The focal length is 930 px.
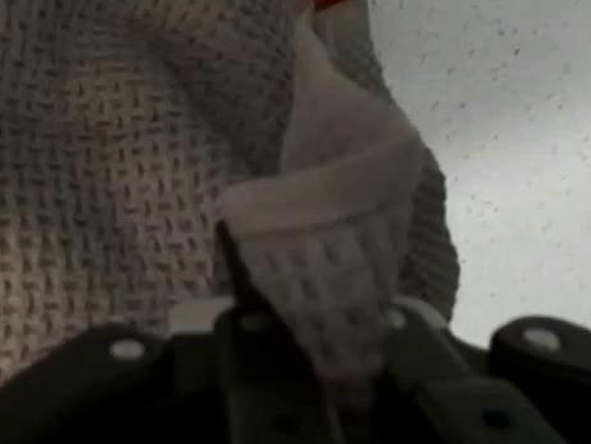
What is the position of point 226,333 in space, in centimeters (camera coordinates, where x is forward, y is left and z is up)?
(12.1, 0.9, -1.4)

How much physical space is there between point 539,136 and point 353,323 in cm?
33.6

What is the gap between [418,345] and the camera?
0.424ft

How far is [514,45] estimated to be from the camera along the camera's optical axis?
0.412 meters

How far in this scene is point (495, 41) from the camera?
16.08 inches

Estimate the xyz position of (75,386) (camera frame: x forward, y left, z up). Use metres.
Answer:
(0.109, 0.026, -0.020)

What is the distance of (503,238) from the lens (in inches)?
18.91

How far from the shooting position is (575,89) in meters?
0.435

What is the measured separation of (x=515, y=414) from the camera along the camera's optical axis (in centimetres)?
10.6

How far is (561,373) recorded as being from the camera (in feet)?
0.405

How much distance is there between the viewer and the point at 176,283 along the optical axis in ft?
0.536

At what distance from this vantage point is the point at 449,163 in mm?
441

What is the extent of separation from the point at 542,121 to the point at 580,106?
1.7 cm

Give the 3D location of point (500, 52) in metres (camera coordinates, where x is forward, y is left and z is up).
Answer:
(0.413, -0.083, 0.071)

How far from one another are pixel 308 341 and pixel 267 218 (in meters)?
0.020
